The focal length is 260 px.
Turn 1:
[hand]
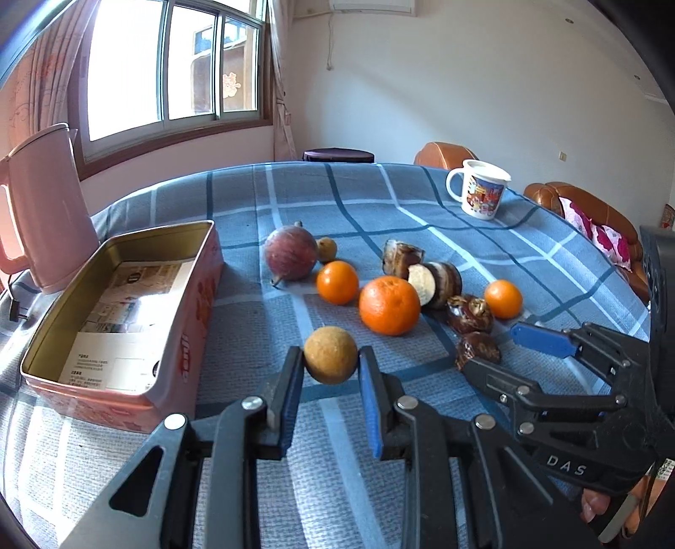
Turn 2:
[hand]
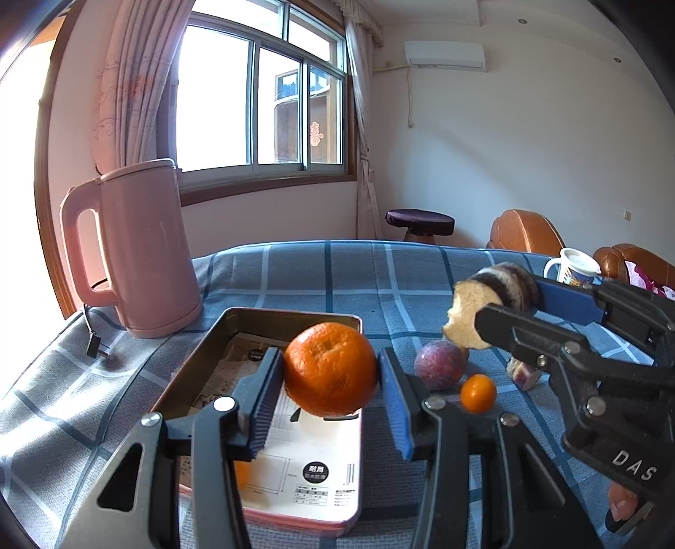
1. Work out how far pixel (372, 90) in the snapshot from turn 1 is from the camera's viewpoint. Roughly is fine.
72 inches
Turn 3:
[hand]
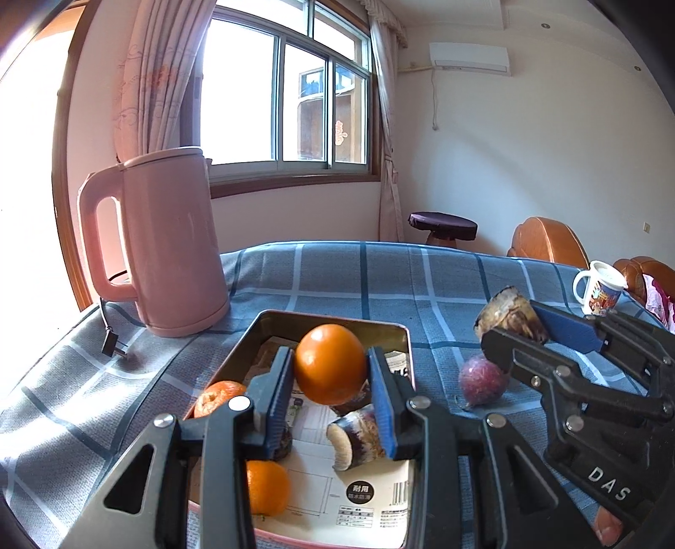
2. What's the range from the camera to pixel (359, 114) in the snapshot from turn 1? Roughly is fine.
80 inches
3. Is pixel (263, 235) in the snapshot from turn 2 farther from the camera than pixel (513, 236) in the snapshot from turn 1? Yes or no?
yes
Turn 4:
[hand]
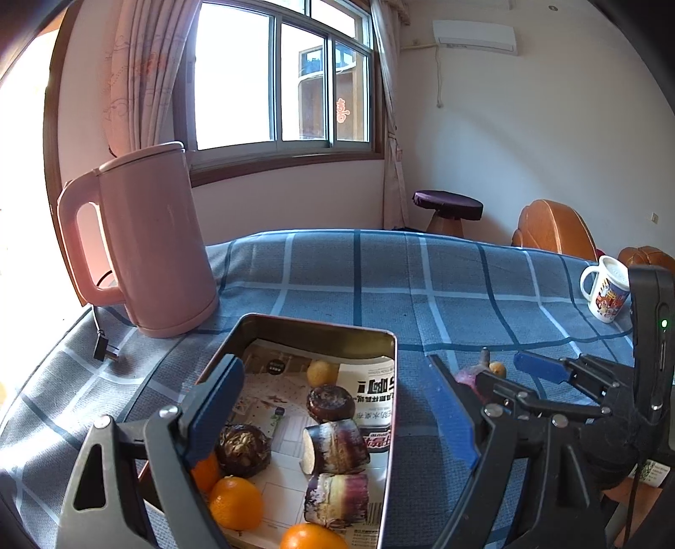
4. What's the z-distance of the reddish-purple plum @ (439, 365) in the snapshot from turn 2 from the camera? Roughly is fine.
8 inches
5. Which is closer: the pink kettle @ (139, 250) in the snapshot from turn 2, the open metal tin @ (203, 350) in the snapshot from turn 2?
the open metal tin
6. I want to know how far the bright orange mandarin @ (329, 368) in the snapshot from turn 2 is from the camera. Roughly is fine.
4 inches
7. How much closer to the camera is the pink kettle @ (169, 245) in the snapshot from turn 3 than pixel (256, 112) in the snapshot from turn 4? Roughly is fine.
33 inches
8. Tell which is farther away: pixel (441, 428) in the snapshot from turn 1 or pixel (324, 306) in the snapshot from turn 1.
pixel (324, 306) in the snapshot from turn 1
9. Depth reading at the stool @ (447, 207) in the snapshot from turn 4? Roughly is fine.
69 inches
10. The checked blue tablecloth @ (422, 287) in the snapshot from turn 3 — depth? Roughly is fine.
15 inches
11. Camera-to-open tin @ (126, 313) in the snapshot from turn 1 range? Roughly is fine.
7 inches
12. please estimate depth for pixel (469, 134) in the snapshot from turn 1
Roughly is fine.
72 inches
